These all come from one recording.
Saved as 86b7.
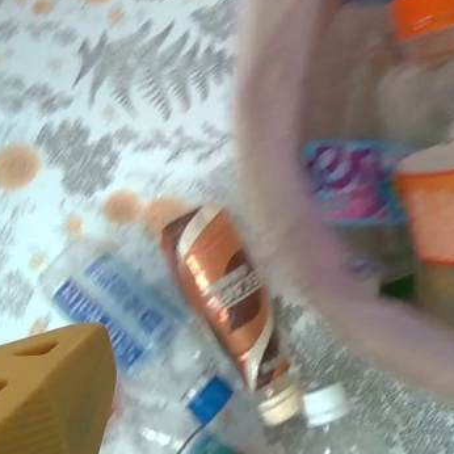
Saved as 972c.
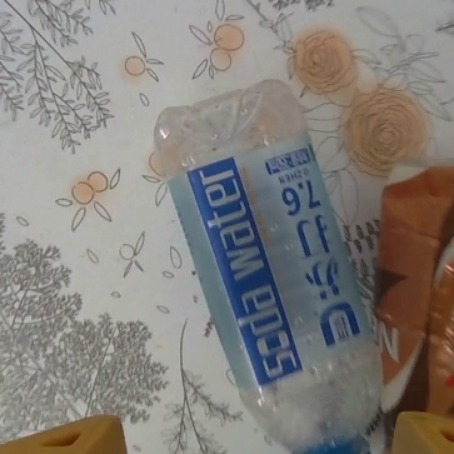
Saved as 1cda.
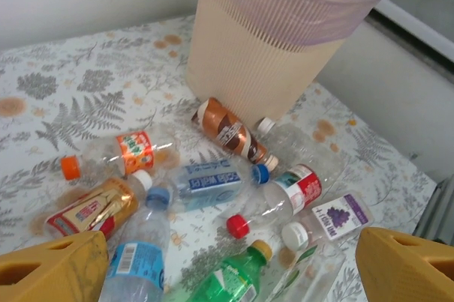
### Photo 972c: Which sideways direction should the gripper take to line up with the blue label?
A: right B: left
B

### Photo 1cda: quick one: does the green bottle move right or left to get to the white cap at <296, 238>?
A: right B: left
A

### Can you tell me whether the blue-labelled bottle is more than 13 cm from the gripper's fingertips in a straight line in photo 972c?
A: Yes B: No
B

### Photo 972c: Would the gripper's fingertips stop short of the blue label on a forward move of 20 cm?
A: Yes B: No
B

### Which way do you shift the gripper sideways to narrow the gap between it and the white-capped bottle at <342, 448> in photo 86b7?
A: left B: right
B

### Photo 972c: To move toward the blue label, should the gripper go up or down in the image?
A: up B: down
A

